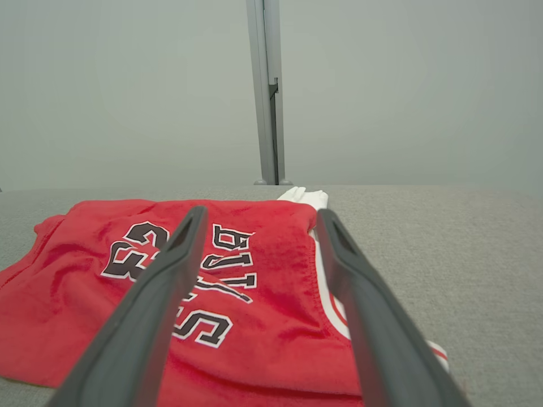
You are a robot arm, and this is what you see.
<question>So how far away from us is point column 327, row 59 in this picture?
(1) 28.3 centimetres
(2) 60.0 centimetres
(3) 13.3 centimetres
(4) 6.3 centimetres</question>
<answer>2</answer>
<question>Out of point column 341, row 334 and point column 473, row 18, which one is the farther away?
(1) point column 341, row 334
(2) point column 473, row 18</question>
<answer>2</answer>
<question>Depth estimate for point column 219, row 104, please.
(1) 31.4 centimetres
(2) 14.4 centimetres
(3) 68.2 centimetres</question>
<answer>3</answer>
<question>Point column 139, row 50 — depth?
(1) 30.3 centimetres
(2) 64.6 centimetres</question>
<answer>2</answer>
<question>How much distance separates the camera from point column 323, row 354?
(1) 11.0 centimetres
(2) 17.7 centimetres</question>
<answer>2</answer>
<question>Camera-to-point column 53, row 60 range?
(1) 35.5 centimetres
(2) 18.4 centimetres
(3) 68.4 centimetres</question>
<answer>3</answer>
